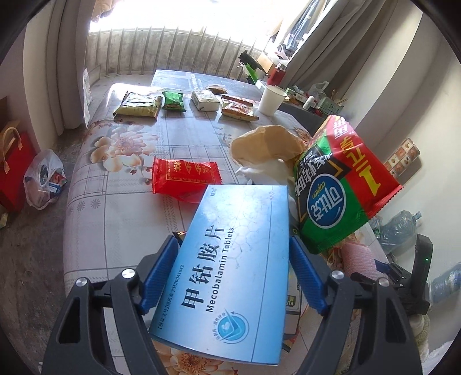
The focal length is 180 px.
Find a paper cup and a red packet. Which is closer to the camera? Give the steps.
Paper cup: at (270, 99), depth: about 45.8 cm
Red packet: at (184, 179), depth: about 22.4 cm
Compare the depths: 22.4 < 45.8
Closer: red packet
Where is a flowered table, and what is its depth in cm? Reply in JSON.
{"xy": [121, 219], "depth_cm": 18.6}
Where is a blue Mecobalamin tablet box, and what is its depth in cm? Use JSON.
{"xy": [230, 268], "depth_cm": 9.5}
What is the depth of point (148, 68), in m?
1.499
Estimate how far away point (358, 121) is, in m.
1.013
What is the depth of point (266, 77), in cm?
112.7
